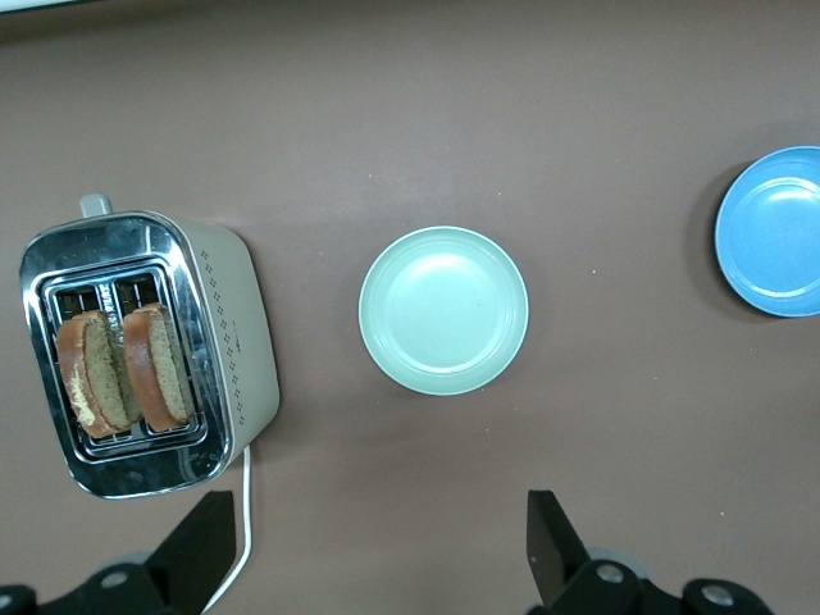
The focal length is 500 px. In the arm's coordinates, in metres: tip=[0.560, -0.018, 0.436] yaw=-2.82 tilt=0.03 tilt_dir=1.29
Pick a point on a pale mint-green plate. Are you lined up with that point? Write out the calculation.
Pale mint-green plate: at (442, 301)
Going straight down, the gripper lands at: (411, 324)
Gap right in the picture ≈ 0.038 m
Gap up in the picture ≈ 0.028 m
Picture right, in the arm's axes = (cos(yaw), sin(yaw)) = (cos(-2.82), sin(-2.82)) = (-0.949, -0.316)
Picture up, in the arm's axes = (-sin(yaw), cos(yaw)) = (0.316, -0.949)
Move = gap right * picture right + gap up * picture up = 0.038 * (-0.949, -0.316) + 0.028 * (0.316, -0.949) = (-0.027, -0.039) m
Target = tip + move = (0.560, -0.018) + (-0.027, -0.039) = (0.533, -0.057) m
Length of the move = sqrt((-0.027)^2 + (-0.039)^2) = 0.047 m
Lined up (within 0.02 m)? 0.047 >= 0.02, so no
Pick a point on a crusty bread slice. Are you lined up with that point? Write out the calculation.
Crusty bread slice: at (155, 365)
Going straight down, the gripper lands at: (411, 324)
Gap right in the picture ≈ -0.198 m
Gap up in the picture ≈ 0.000 m
Picture right, in the arm's axes = (cos(yaw), sin(yaw)) = (cos(-2.82), sin(-2.82)) = (-0.949, -0.316)
Picture up, in the arm's axes = (-sin(yaw), cos(yaw)) = (0.316, -0.949)
Move = gap right * picture right + gap up * picture up = -0.198 * (-0.949, -0.316) + 0.000 * (0.316, -0.949) = (0.188, 0.063) m
Target = tip + move = (0.560, -0.018) + (0.188, 0.063) = (0.748, 0.045) m
Length of the move = sqrt(0.188^2 + 0.063^2) = 0.198 m
Lined up (within 0.02 m)? 0.198 >= 0.02, so no
